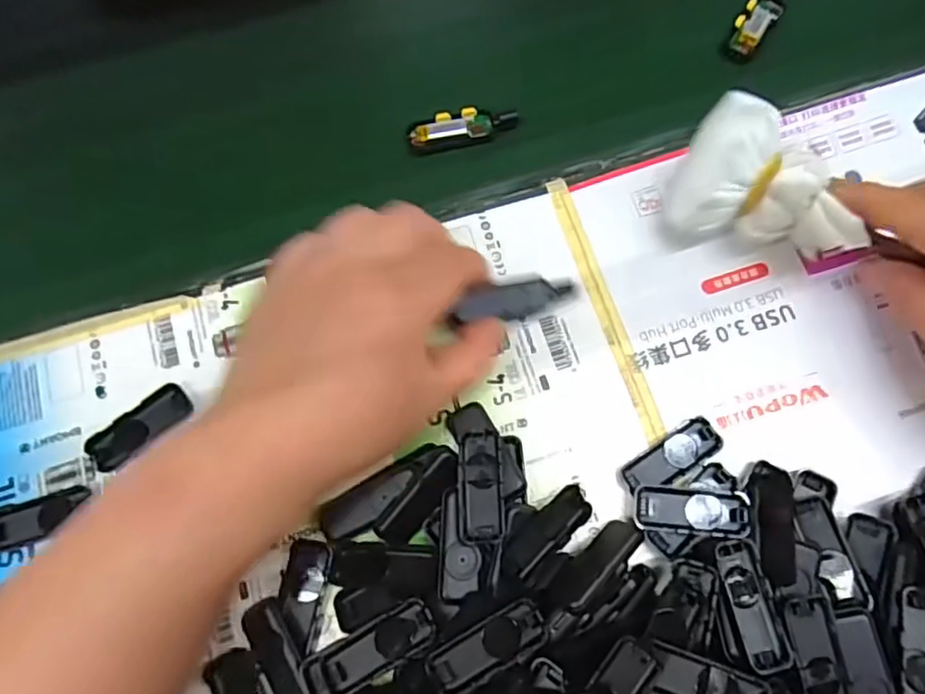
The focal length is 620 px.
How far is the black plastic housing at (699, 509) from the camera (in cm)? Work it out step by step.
Opposite edges: (635, 506), (750, 517)
Physical span ≈ 4.9 cm
Apparent span = √((750 - 635)² + (517 - 506)²) = 116 px
Depth = focal length · physical span / apparent span = 620 · 4.9 / 116 = 26.2 cm
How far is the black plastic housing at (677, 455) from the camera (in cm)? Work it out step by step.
Opposite edges: (626, 489), (714, 428)
Physical span ≈ 4.7 cm
Apparent span = √((714 - 626)² + (489 - 428)²) = 107 px
Depth = focal length · physical span / apparent span = 620 · 4.7 / 107 = 27.2 cm
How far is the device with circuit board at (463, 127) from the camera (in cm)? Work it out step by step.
Opposite edges: (406, 138), (519, 116)
Physical span ≈ 6.1 cm
Apparent span = √((519 - 406)² + (138 - 116)²) = 115 px
Depth = focal length · physical span / apparent span = 620 · 6.1 / 115 = 32.9 cm
